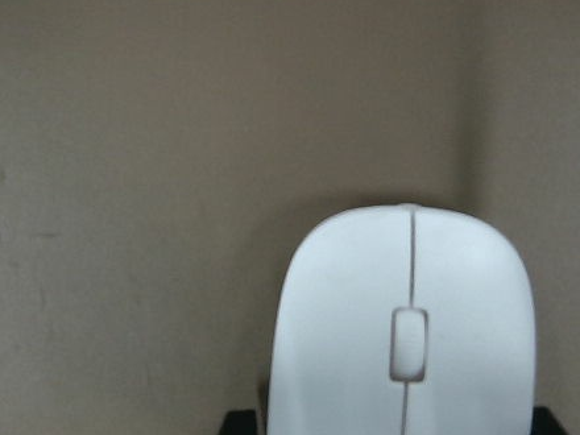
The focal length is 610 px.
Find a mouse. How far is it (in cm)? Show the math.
Pixel: (400, 406)
Edge pixels: (272, 366), (533, 374)
Apparent size = sqrt((533 - 272)**2 + (374 - 366)**2) = 261 px
Real size ~ 5.7 cm
Depth = focal length * real size / apparent size = 610 * 5.7 / 261 = 13.3 cm
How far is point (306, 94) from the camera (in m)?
0.138
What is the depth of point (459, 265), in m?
0.134
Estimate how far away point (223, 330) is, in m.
0.152
